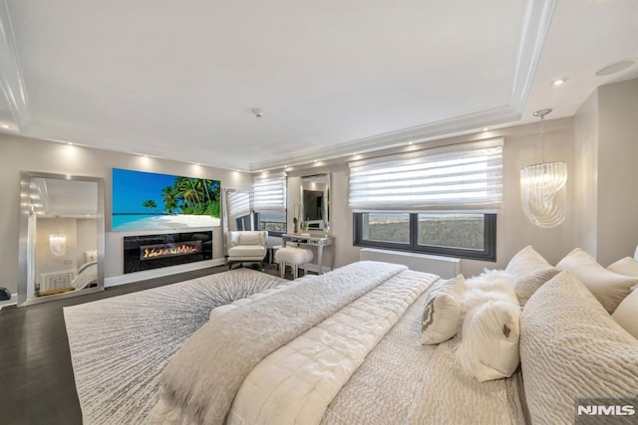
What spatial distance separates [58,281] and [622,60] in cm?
686

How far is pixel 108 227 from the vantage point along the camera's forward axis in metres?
4.14

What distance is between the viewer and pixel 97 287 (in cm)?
389

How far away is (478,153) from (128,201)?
5.91 m

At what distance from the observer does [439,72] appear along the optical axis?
6.80 feet

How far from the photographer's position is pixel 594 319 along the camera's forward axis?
78 cm

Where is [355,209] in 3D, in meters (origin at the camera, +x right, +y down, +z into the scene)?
(0.69, -0.06, 4.38)

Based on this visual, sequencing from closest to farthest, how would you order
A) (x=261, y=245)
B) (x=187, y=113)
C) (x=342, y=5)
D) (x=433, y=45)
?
(x=342, y=5), (x=433, y=45), (x=187, y=113), (x=261, y=245)

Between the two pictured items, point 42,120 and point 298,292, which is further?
point 42,120

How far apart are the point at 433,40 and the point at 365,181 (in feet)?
8.67

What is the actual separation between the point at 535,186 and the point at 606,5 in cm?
148

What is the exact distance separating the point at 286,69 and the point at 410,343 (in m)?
2.27

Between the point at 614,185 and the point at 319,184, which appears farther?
the point at 319,184

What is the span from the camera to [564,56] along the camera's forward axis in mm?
1601

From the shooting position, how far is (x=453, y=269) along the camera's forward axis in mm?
3277

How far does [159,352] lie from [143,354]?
0.13 m

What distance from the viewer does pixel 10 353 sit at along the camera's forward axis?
2131mm

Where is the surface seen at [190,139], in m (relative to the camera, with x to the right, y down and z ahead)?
(-2.27, -1.29, 4.08)

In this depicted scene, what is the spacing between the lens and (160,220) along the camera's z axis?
15.5 ft

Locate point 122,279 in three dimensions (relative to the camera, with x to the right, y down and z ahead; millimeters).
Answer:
(-3605, 1223, 4223)

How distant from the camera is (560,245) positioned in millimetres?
2773

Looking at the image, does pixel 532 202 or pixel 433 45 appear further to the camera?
pixel 532 202

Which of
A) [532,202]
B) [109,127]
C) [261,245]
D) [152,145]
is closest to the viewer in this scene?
[532,202]
